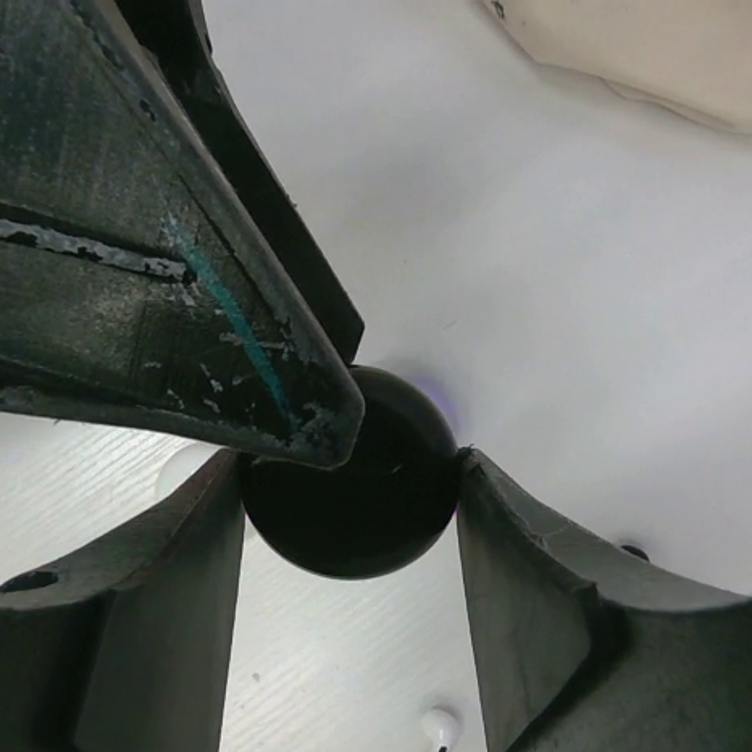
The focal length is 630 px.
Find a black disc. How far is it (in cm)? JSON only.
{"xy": [355, 520], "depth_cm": 13.5}
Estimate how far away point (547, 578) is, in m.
0.080
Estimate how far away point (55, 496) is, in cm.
31.0
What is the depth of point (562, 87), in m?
0.315
